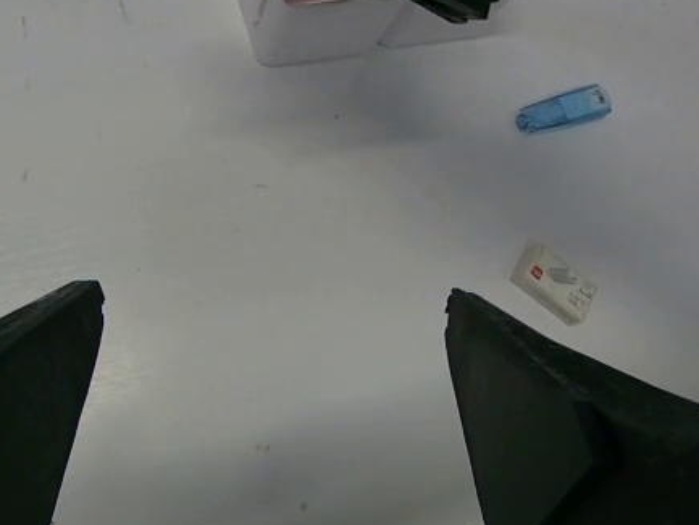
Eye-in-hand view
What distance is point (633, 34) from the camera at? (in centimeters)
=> Somewhere near 55.4 cm.
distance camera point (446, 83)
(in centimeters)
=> I'd estimate 47.5 cm.
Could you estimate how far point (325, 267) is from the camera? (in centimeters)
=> I'd estimate 40.6 cm.
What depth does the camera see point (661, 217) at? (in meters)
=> 0.511 m.
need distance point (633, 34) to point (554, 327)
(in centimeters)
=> About 28.0 cm.
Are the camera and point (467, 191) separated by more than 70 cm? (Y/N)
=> N
